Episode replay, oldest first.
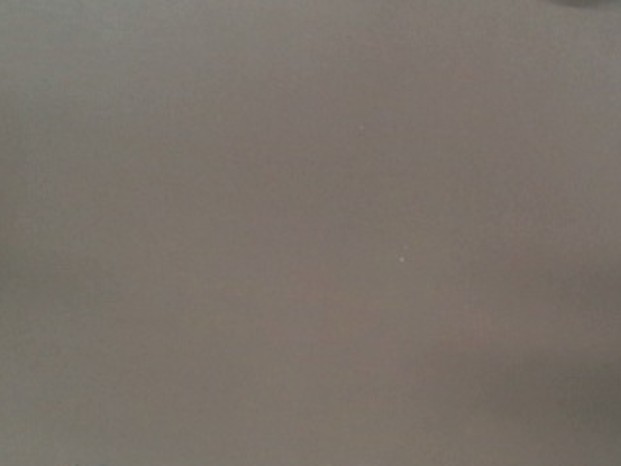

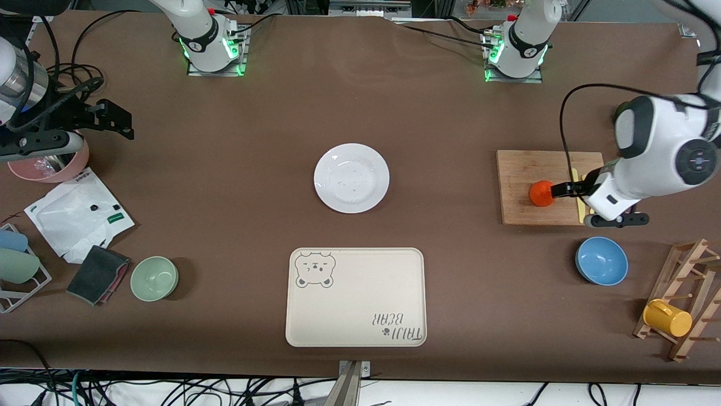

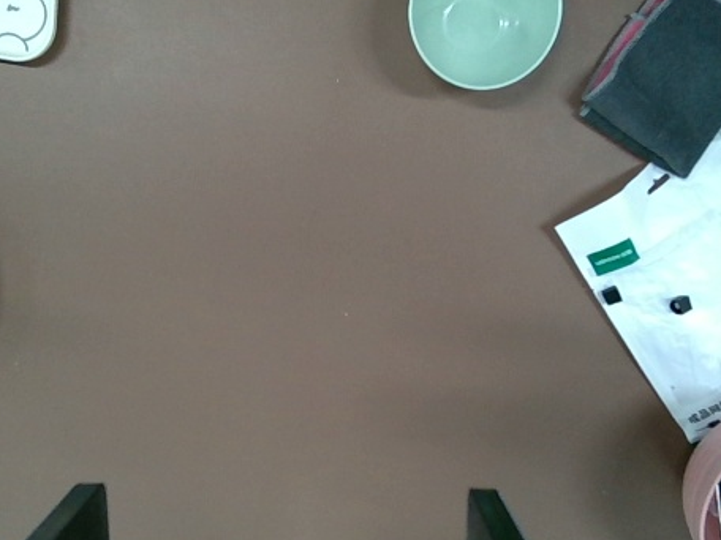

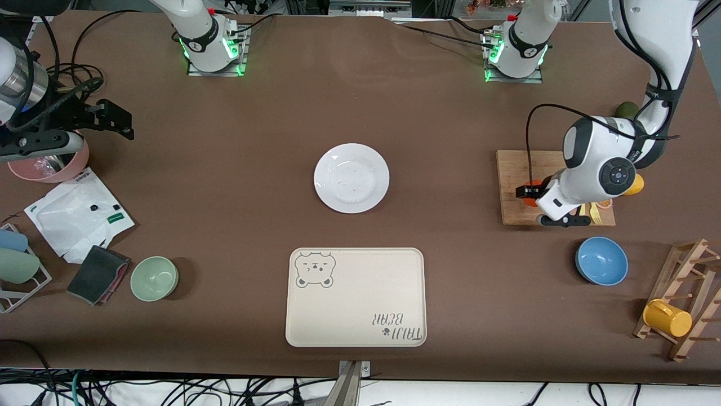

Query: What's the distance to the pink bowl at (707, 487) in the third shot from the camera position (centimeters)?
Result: 54.6 cm
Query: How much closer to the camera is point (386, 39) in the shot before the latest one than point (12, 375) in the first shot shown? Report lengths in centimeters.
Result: 10.2 cm
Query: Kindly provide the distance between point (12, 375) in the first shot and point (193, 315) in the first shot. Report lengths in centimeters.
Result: 16.2 cm
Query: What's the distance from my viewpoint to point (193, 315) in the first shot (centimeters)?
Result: 61.5 cm
